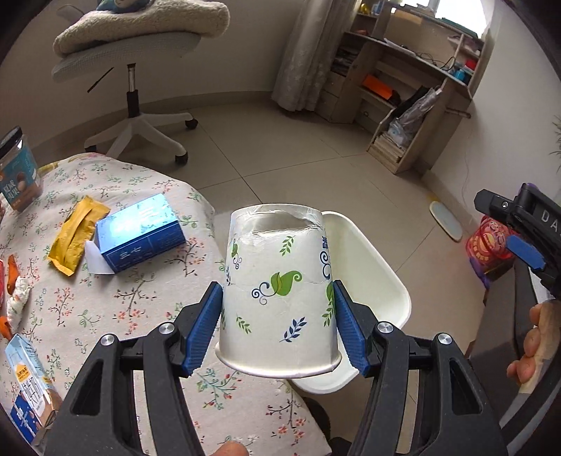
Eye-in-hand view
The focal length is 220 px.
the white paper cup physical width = 5.4 cm
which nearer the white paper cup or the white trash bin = the white paper cup
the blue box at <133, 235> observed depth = 21.1 cm
